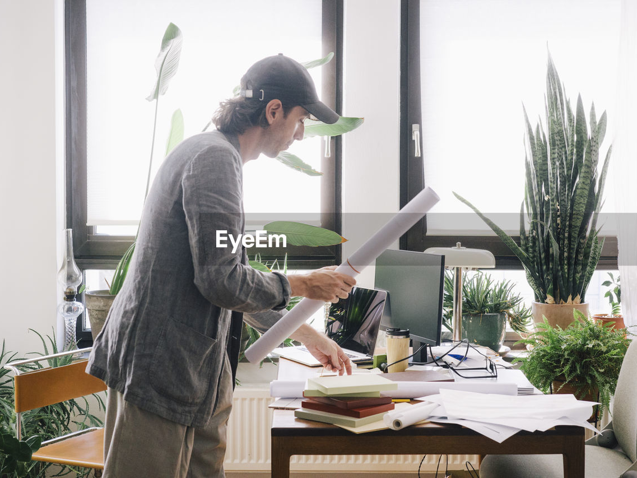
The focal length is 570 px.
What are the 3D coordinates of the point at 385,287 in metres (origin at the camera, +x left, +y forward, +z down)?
(-0.27, 2.27, 0.19)

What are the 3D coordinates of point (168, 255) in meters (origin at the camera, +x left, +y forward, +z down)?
(0.33, 1.24, 0.04)

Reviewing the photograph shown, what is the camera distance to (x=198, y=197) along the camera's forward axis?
120cm

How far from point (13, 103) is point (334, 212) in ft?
5.55

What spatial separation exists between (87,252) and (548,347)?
227cm

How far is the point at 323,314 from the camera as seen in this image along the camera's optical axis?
9.87 feet

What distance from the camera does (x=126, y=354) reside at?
1.25m

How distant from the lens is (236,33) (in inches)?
117

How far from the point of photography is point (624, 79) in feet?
8.93

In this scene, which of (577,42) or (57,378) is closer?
(57,378)

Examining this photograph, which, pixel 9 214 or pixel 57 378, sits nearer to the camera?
pixel 57 378

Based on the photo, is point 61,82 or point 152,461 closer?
point 152,461

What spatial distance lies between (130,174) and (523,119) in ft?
6.78

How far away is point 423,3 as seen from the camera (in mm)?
3032

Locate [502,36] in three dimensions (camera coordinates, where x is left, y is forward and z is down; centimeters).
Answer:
(-96, 302, -106)

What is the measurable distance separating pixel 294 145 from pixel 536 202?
1237mm

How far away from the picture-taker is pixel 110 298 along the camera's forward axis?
2.52 metres

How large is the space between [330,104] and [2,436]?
83.3 inches

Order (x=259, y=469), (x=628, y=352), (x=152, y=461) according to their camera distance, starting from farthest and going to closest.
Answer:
1. (x=259, y=469)
2. (x=628, y=352)
3. (x=152, y=461)

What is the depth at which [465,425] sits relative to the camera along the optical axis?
139 cm

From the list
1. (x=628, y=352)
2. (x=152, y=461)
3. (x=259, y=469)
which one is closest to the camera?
(x=152, y=461)

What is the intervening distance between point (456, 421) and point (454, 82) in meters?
2.08

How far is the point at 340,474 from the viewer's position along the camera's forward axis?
2907 mm
